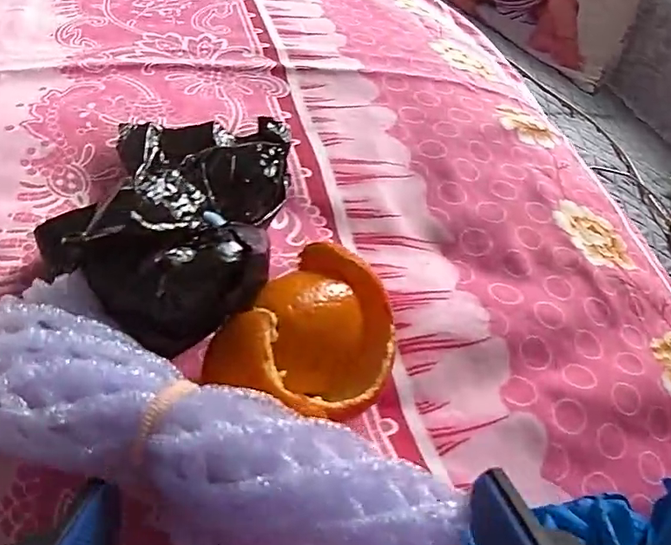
Which is the closer of the two, pixel (x=439, y=139) or pixel (x=623, y=45)?
pixel (x=439, y=139)
Give me the depth of pixel (x=503, y=305). Use centimetres.
about 20.7 centimetres
Relative to pixel (x=191, y=431), how far back does pixel (x=529, y=67) sit (centimetres)?
about 76.6 centimetres
